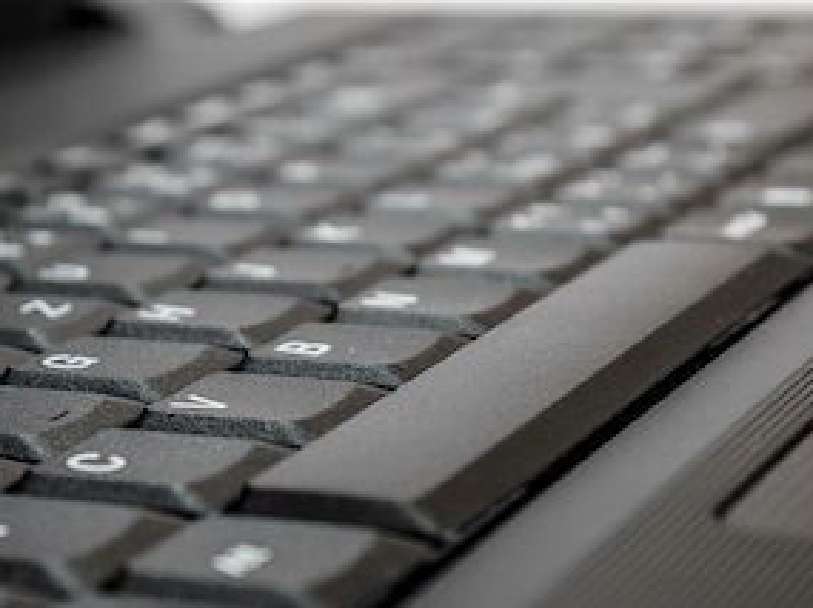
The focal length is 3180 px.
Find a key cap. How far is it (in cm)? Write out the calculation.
Location: (526, 392)
Endpoints: (263, 512), (771, 255)
Size in the image = sqrt((771 - 263)^2 + (512 - 255)^2) = 569 px
Real size: about 7.0 cm
Depth = focal length * real size / size in the image = 3180 * 7.0 / 569 = 39.1 cm
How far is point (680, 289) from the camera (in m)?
0.43
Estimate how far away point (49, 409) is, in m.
0.40
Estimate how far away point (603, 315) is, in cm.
42.2
